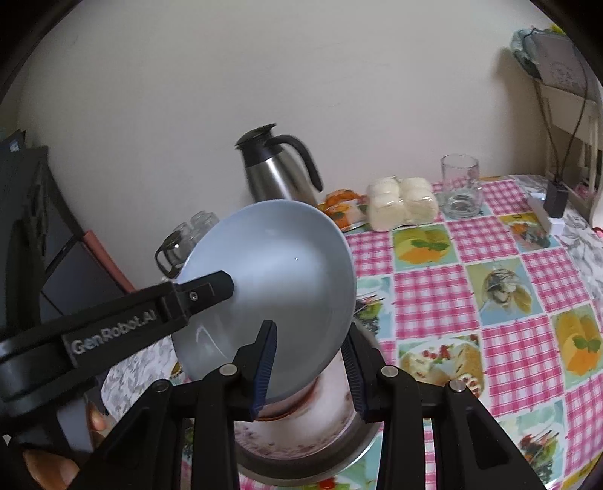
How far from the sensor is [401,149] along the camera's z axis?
1.641 ft

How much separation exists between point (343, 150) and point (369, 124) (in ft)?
0.33

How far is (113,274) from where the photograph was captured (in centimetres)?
118.5

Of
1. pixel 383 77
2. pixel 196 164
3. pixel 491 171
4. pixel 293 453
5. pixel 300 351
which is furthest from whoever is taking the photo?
pixel 196 164

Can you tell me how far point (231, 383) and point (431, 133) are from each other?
632mm

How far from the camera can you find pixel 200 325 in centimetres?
14.7

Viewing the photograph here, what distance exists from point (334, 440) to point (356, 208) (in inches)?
17.30

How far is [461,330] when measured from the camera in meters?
0.25

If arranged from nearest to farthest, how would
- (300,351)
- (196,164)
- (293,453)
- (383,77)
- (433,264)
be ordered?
1. (300,351)
2. (293,453)
3. (433,264)
4. (383,77)
5. (196,164)

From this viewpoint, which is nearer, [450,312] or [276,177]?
[450,312]

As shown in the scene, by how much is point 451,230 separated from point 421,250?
0.09 meters

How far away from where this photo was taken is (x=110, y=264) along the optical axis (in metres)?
1.17

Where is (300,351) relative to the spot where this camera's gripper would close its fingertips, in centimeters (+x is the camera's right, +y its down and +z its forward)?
(-0.4, 1.5, 0.4)

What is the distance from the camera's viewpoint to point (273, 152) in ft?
1.34

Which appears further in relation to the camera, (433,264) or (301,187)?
(301,187)

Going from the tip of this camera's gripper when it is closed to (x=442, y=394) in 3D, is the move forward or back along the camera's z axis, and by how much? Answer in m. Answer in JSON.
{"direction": "back", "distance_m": 0.065}

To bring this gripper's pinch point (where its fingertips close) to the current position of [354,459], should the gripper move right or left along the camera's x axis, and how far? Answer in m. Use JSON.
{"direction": "right", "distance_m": 0.043}

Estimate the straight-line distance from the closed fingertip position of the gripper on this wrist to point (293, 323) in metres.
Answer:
0.02

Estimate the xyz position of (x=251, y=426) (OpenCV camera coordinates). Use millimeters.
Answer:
(-65, 195, 226)

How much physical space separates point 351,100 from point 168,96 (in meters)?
0.56

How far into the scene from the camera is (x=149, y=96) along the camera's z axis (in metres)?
0.48

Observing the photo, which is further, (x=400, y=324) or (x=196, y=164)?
(x=196, y=164)

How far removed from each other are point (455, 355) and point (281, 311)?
23.5 centimetres

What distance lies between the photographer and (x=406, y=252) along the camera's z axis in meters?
0.39

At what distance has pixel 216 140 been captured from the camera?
22.99 inches

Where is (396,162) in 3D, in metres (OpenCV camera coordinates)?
(0.237, -0.268, 0.527)

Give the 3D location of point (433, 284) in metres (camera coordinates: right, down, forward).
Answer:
(0.199, 0.029, 0.322)
